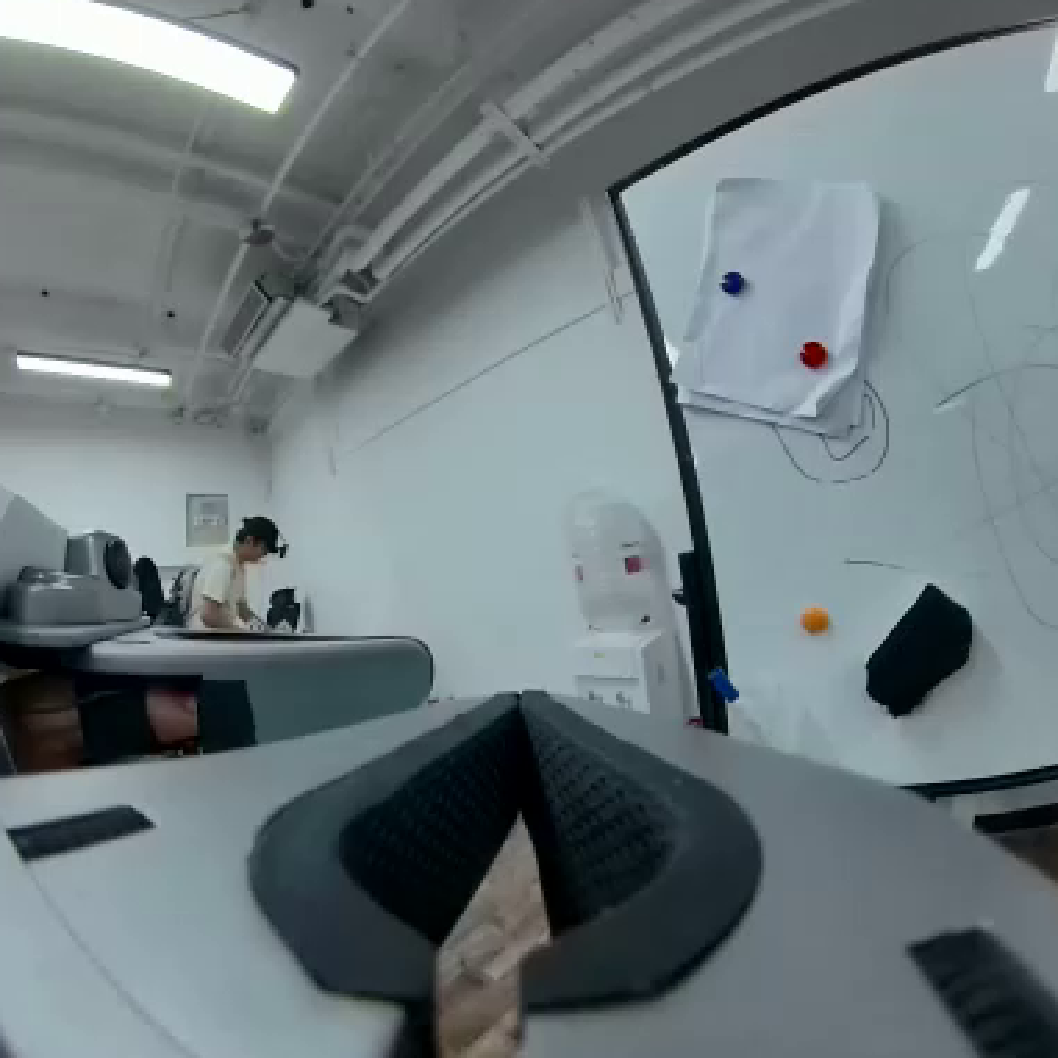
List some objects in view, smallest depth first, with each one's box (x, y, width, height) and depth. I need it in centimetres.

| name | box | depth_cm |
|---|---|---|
| white paper sheet | [675, 178, 205, 255] | 43.9 |
| framed wall picture | [186, 494, 44, 53] | 406.6 |

